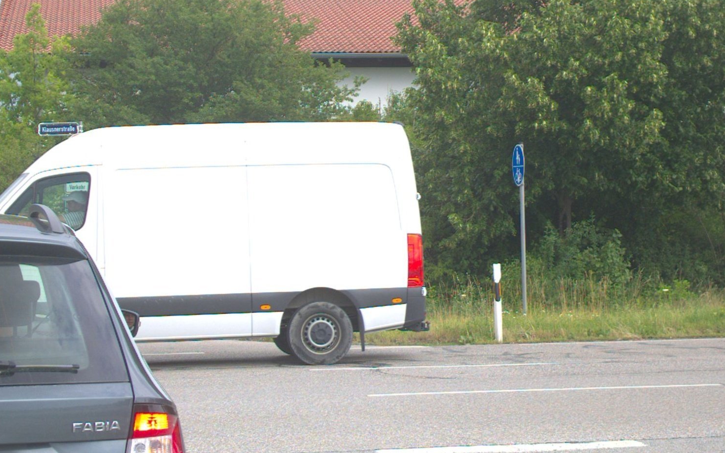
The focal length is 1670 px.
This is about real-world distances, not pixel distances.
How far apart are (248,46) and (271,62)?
26.4 inches

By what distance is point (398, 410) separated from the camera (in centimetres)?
1304

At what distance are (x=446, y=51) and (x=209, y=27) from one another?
785cm

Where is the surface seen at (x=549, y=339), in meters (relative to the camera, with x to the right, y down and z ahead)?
(2.44, 1.46, 21.83)

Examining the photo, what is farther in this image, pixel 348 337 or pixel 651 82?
pixel 651 82

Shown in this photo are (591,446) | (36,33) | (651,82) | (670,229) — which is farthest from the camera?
(36,33)

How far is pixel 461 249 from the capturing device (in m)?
18.0

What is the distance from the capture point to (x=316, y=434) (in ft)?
37.2

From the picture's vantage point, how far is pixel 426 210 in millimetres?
18066

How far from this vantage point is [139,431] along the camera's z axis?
4.15m

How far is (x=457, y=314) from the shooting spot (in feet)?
59.2

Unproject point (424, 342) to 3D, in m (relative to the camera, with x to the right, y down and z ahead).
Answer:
(0.67, 1.23, 17.97)

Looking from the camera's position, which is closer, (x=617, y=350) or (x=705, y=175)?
(x=617, y=350)

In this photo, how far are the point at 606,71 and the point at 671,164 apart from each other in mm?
2357

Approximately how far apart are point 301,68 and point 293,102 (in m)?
1.00

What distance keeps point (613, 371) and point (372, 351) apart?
263cm

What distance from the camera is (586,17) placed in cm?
2872

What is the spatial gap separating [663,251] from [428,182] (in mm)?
16661

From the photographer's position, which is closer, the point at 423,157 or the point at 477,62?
the point at 423,157

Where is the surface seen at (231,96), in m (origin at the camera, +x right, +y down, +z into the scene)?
(-2.77, -2.74, 35.40)

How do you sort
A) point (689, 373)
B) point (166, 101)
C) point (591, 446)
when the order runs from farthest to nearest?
point (166, 101) → point (689, 373) → point (591, 446)

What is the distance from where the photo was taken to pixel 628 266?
30059 millimetres

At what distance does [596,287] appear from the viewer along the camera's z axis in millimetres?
29775
